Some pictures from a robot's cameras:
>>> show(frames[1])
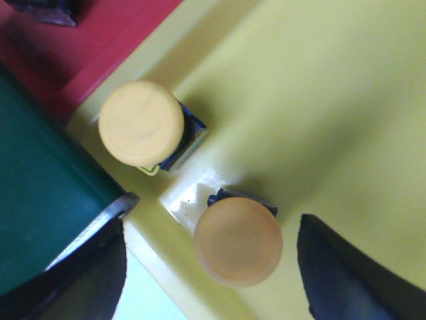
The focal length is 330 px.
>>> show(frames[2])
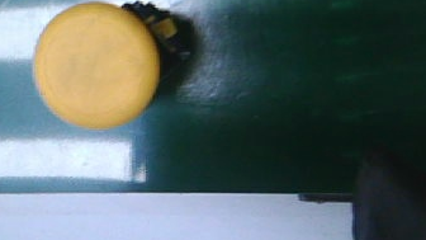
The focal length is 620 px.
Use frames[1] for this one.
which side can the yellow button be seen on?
left

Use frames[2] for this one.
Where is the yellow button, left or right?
left

